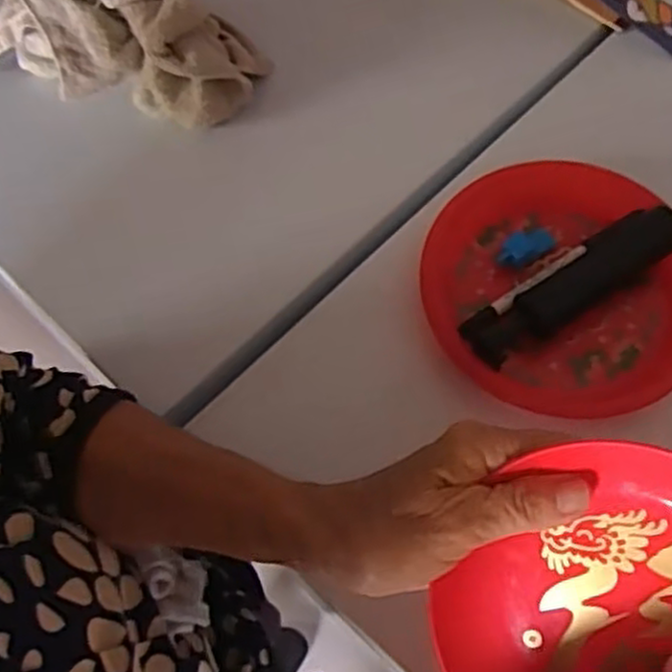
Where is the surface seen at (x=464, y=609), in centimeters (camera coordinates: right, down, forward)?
(5.6, 11.7, 31.6)

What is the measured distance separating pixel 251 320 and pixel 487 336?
13.9 centimetres

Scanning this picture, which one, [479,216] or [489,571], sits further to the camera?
[479,216]

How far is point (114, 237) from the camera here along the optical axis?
1.533 ft

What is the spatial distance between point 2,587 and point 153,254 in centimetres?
22.2

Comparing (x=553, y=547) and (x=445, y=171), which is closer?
(x=553, y=547)

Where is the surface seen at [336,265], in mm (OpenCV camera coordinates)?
(1, -44, 455)

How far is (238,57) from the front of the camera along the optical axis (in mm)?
505

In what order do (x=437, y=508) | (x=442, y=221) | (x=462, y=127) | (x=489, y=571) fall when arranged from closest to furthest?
(x=437, y=508) < (x=489, y=571) < (x=442, y=221) < (x=462, y=127)

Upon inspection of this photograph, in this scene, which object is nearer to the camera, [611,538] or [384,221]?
[611,538]

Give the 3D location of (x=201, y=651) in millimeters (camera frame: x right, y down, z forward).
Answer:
(-69, 167, 407)

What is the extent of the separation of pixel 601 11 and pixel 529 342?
0.278 meters

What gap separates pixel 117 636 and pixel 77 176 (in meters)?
0.296

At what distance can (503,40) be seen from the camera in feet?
1.711

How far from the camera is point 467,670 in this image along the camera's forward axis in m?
0.316

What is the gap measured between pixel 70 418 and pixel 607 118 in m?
0.383

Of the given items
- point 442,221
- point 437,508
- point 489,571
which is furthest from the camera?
point 442,221

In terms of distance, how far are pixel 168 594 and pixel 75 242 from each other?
216mm

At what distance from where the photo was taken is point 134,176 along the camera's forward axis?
0.490 meters

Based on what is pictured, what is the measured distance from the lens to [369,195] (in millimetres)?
469

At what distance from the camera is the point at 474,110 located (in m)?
0.493

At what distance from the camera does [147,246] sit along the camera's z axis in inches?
18.26

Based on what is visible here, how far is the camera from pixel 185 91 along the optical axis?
479 millimetres
